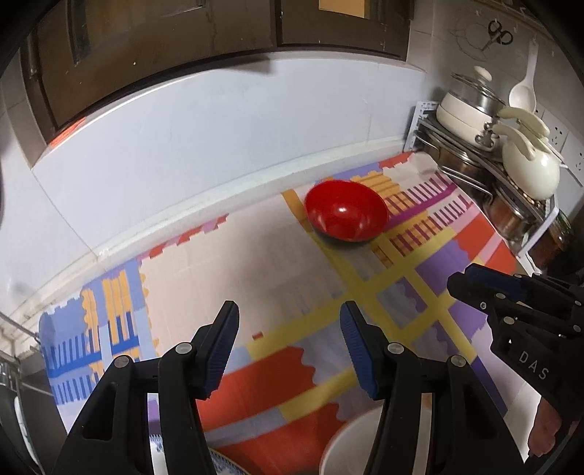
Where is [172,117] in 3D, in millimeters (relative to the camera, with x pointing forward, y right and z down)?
(221, -149, -167)

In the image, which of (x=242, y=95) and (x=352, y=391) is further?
(x=242, y=95)

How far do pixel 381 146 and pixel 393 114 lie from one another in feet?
0.277

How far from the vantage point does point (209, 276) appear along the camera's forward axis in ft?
1.014

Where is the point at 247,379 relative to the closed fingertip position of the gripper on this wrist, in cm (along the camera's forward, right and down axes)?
(9.9, -5.0, 12.0)

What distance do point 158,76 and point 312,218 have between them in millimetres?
294

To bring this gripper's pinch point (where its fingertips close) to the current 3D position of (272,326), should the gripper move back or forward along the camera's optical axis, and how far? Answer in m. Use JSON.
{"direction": "forward", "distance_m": 0.139}

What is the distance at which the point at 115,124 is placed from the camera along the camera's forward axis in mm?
181

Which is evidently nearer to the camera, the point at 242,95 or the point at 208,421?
the point at 208,421

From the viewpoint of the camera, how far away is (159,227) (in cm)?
32.0

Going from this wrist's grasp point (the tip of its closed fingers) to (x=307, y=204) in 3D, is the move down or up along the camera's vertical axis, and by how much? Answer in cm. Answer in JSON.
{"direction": "up", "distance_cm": 9.6}

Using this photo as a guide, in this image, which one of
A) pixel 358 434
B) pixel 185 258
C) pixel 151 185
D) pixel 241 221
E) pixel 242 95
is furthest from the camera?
pixel 241 221

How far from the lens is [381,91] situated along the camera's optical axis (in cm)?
33.8

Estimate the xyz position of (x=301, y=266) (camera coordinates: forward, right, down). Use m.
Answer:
(0.320, 0.017, 0.026)

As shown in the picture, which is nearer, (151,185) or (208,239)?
(151,185)

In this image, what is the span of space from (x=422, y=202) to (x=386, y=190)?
8.3 cm

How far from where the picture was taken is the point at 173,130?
0.774ft

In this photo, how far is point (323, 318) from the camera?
10.79 inches

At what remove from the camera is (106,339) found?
244 millimetres

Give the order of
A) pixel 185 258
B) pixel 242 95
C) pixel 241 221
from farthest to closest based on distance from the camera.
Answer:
pixel 241 221
pixel 185 258
pixel 242 95

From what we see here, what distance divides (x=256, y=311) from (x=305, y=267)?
9.3cm

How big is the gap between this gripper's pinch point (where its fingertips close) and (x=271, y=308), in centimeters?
16.1

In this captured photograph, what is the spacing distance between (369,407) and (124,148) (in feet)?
1.445

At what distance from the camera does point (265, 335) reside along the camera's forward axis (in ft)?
0.862

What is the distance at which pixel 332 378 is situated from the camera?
0.229 m

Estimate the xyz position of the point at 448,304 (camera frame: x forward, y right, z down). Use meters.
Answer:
(0.272, 0.241, 0.084)

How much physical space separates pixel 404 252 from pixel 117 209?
455mm
